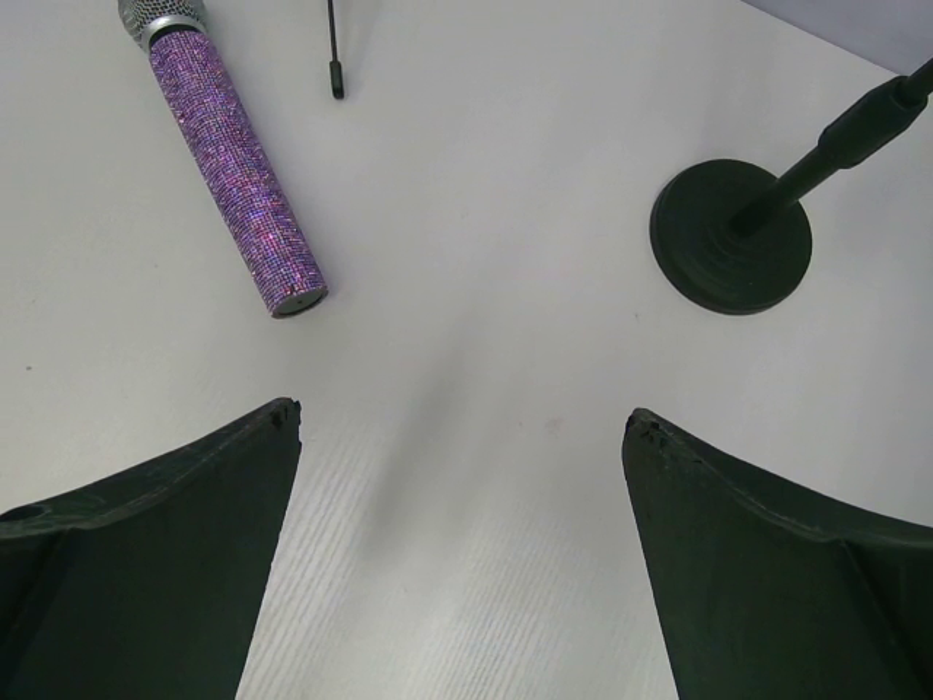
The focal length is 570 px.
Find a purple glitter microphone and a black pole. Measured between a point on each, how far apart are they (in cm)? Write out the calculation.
Purple glitter microphone: at (166, 28), depth: about 34.0 cm
Black pole: at (731, 226), depth: about 37.3 cm
Gap across the image: about 37.2 cm
Depth gap = 37.3 - 34.0 = 3.3 cm
Total distance = sqrt(gap across the image^2 + depth gap^2) = sqrt(37.2^2 + 3.3^2) = 37.3 cm
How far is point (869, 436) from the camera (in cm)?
36.4
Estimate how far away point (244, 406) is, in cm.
33.0
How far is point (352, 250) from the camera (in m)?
0.36
